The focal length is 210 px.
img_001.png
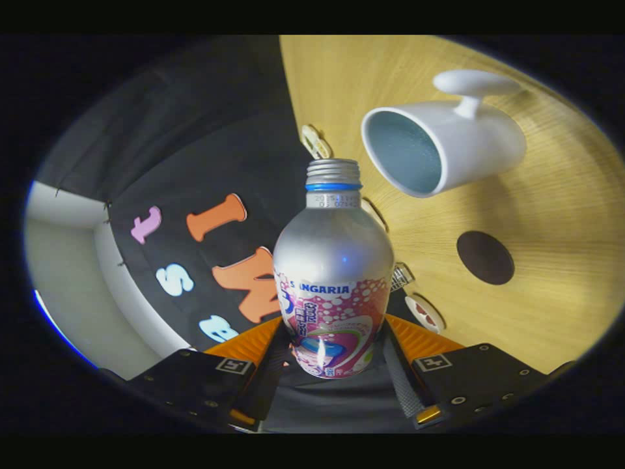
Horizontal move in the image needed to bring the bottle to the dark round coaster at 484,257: right.
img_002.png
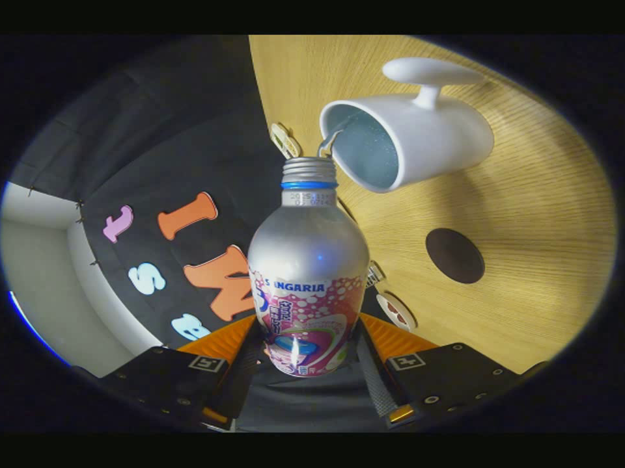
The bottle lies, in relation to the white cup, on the left side of it in the image.
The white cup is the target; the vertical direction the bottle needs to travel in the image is up.
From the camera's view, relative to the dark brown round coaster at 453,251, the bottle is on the left.
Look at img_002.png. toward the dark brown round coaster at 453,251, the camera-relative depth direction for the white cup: farther
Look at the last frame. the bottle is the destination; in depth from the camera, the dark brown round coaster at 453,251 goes closer
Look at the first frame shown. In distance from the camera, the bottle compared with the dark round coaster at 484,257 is closer.
